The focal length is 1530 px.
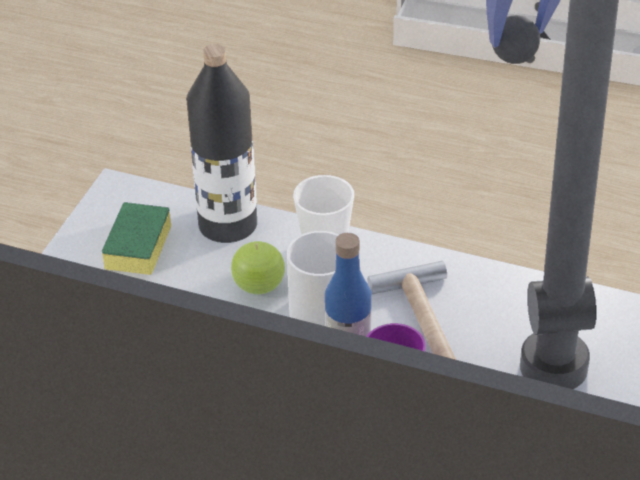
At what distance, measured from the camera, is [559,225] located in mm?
1851

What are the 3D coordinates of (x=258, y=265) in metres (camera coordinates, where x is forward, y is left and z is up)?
(2.109, 0.085, -0.035)

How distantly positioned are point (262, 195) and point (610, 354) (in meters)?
1.745

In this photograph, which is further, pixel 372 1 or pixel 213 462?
pixel 372 1

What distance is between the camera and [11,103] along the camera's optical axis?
3.991 m

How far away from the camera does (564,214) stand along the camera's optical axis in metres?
1.835

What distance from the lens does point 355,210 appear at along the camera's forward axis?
11.996 feet

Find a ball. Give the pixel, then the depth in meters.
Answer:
(518, 40), 2.068 meters

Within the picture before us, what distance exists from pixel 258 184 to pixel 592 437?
254.2 centimetres

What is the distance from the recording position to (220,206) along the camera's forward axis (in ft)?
7.184

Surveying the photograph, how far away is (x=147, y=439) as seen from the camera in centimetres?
146.0

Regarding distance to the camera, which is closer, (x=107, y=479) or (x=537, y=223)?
(x=107, y=479)

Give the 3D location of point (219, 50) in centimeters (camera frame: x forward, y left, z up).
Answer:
(206.0, 13.5, 25.4)

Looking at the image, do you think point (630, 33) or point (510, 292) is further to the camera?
point (630, 33)

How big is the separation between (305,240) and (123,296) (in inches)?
30.47

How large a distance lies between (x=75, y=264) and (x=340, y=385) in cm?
26.0

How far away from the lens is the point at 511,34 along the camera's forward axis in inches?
81.46

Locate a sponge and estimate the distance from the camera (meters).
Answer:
(136, 238), 2.193 meters

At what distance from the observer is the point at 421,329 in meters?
2.101
